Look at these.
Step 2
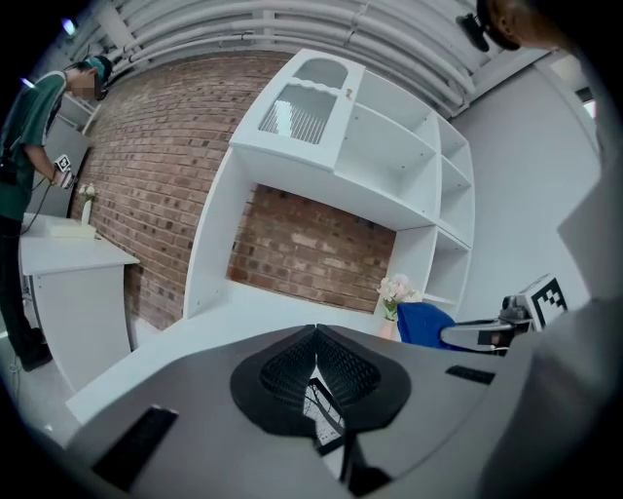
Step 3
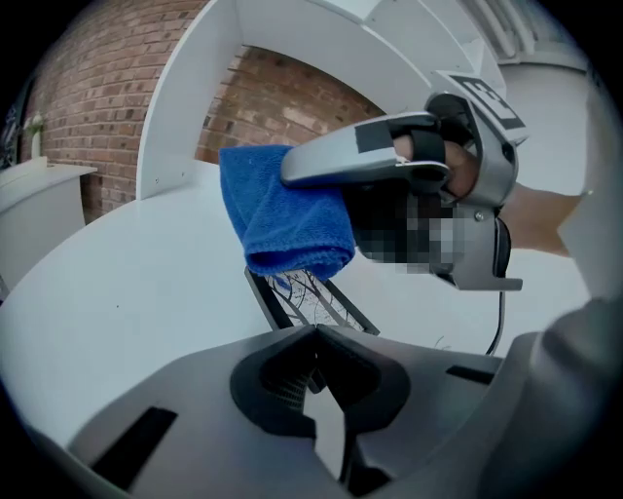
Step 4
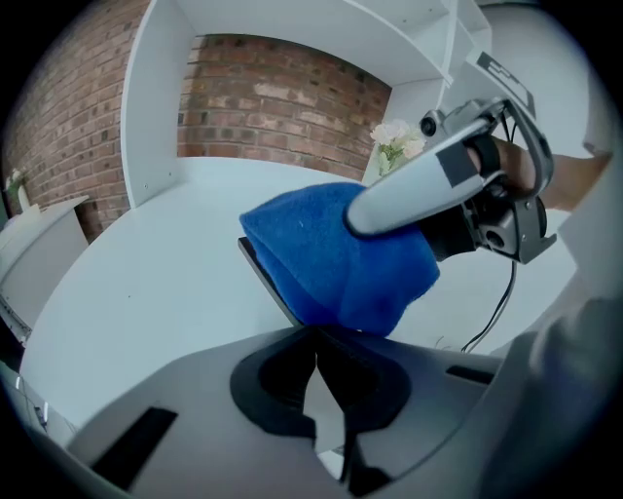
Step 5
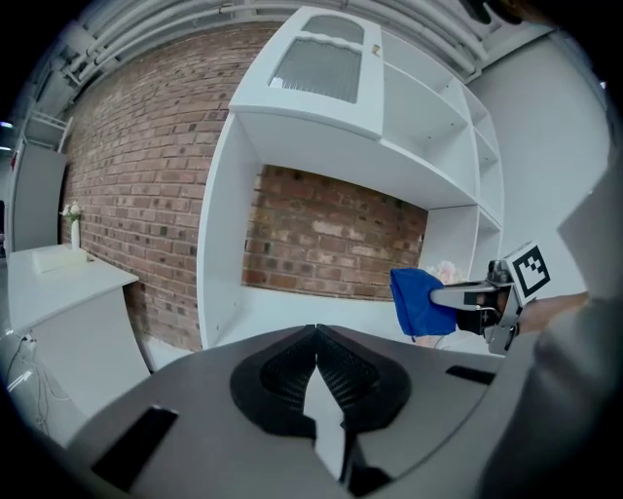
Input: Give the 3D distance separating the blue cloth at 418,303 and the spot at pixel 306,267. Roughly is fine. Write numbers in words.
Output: Forty-two centimetres
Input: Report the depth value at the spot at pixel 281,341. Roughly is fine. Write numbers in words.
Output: Eight centimetres
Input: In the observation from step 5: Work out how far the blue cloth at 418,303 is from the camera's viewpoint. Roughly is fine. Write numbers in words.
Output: Twenty-one centimetres
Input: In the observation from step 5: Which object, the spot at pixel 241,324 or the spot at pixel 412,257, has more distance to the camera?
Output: The spot at pixel 412,257
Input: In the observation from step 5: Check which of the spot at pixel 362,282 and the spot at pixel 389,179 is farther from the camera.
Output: The spot at pixel 362,282
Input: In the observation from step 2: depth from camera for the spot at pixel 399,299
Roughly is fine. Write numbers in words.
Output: Forty centimetres
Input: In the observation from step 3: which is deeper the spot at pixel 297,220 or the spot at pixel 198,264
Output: The spot at pixel 198,264
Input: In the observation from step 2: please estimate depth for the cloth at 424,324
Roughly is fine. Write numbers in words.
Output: Eighteen centimetres
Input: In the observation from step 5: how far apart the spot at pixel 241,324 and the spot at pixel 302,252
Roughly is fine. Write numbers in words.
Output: Thirty-three centimetres
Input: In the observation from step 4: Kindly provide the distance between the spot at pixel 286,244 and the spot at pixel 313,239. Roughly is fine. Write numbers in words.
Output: Two centimetres
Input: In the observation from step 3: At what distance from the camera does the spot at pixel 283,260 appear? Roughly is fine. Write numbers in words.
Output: Eleven centimetres
